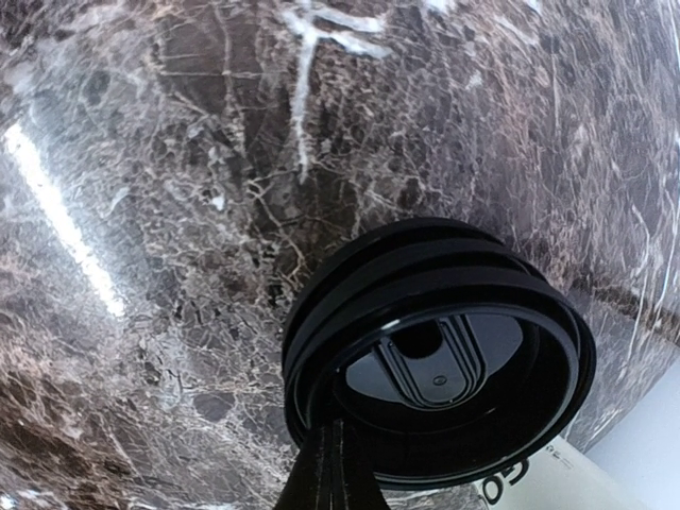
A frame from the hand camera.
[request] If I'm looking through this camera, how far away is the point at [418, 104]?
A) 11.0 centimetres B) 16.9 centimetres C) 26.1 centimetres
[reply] A)
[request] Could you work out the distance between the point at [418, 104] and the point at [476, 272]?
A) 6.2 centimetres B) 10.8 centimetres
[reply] A)
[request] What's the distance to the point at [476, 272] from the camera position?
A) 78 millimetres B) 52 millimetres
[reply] A)
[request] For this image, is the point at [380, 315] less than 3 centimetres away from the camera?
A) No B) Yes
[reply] A)
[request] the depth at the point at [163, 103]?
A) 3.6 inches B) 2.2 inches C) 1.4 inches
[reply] A)
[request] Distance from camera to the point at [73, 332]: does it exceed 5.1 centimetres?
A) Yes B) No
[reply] A)
